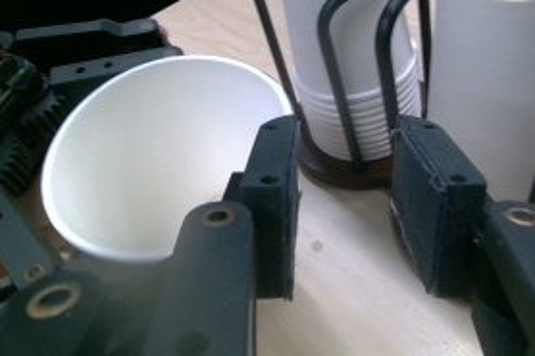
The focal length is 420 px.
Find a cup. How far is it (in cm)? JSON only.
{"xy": [154, 139], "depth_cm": 15.8}
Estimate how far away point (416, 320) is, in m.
0.196
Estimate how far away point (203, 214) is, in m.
0.069
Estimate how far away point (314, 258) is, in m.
0.232
